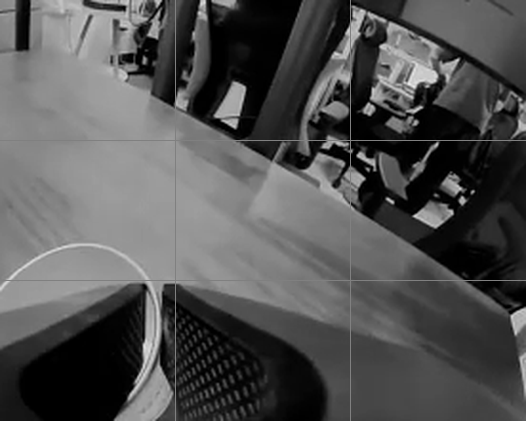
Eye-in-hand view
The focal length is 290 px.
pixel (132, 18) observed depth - 129 centimeters
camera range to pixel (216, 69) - 100 centimeters
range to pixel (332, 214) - 39 centimeters
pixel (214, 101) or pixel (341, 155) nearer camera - pixel (214, 101)
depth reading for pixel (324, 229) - 36 centimeters
